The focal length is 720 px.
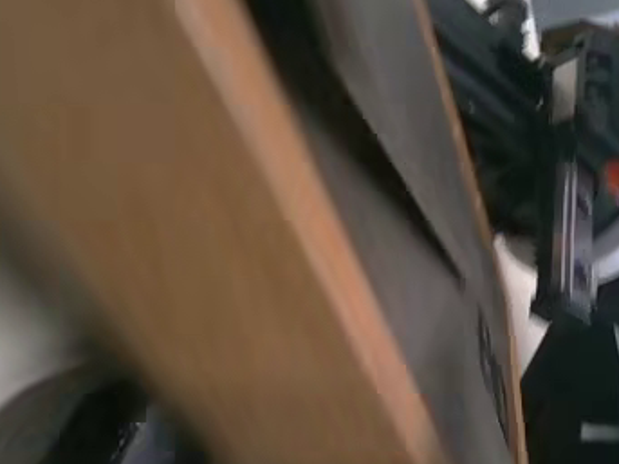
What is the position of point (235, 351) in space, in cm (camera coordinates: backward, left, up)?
(-6.4, 0.6, -1.1)

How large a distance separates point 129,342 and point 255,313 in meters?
0.014

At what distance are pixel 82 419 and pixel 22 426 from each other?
0.010 metres

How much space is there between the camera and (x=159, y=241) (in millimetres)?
60

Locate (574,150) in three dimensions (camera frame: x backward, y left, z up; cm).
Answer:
(-16.9, -6.4, 2.0)

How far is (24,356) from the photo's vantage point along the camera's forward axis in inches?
3.23

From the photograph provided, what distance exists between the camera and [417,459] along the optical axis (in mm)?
64

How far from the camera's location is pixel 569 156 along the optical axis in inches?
6.65

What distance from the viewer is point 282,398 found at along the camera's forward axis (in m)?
0.065

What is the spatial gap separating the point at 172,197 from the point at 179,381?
0.066 feet

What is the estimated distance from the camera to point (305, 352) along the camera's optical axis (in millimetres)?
62

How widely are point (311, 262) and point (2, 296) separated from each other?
0.041 meters

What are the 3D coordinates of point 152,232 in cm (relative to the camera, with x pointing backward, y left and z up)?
(-5.9, 1.2, 0.0)

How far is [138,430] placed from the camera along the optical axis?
6.9cm

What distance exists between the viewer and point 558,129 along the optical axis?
6.79 inches

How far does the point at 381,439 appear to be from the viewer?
0.064 m
